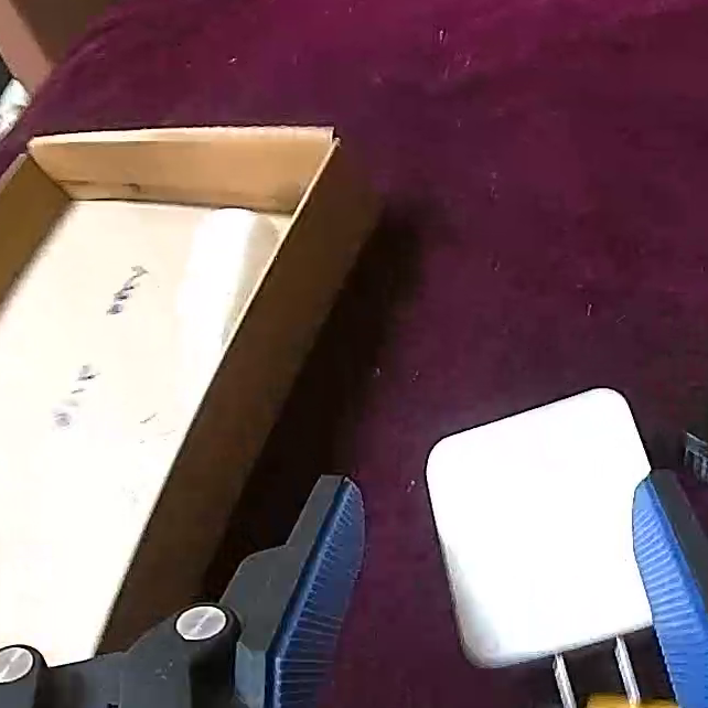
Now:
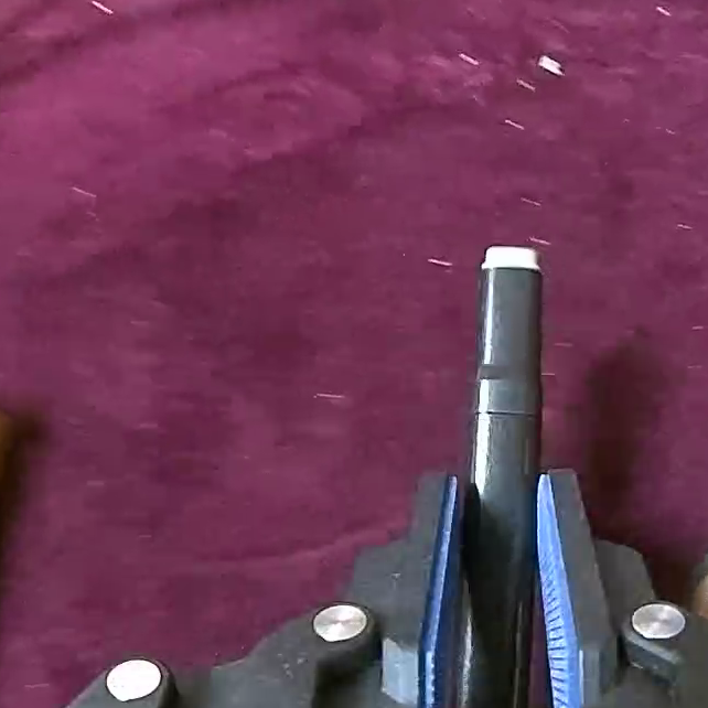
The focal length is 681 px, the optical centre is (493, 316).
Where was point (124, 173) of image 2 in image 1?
[487, 20]
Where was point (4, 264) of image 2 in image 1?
[347, 90]
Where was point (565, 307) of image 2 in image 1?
out of view
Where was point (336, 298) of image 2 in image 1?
out of view
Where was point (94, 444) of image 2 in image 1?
[500, 223]
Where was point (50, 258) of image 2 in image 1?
[410, 82]
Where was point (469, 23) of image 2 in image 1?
out of view
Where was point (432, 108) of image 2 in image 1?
out of view
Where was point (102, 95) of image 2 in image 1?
out of view
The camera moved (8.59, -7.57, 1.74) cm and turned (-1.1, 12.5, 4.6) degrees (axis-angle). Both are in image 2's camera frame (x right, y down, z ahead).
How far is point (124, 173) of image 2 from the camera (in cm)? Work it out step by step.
Same point in image 1: (487, 20)
Lens distortion: too large to triangulate
Depth: about 26.4 cm
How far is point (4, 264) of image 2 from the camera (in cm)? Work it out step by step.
Same point in image 1: (347, 90)
Lens distortion: too large to triangulate
Depth: about 25.0 cm
